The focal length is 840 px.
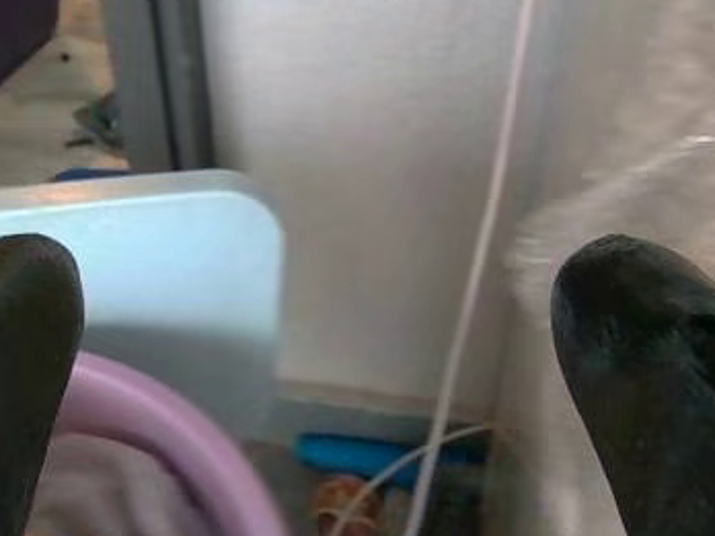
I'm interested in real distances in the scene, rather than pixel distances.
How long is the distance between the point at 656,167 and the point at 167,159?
66.2 cm

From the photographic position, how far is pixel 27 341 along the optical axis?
0.274 ft

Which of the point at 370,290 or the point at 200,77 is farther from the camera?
the point at 370,290

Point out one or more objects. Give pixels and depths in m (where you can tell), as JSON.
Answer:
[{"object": "thin white cable", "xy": [502, 150]}, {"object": "white wall", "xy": [377, 9], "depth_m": 0.735}, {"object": "purple laundry basket", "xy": [210, 502], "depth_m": 0.356}]

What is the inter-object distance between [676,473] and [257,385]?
0.419 metres

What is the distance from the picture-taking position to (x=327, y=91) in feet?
2.598

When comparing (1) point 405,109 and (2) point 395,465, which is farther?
(2) point 395,465

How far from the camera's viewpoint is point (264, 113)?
0.811m

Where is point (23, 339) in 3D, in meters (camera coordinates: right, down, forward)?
(-0.034, 0.007, 0.082)

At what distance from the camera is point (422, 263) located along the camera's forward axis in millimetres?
903

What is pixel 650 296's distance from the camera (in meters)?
0.088

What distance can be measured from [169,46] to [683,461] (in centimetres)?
71.2

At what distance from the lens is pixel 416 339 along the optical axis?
0.972 metres

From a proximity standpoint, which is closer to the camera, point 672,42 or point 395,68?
point 672,42

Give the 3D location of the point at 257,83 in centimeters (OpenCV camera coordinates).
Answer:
(-9.8, -18.1, 79.1)

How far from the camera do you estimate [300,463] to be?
3.384 ft

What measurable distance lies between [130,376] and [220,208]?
0.098 m

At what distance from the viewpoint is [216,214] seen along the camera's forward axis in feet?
1.381
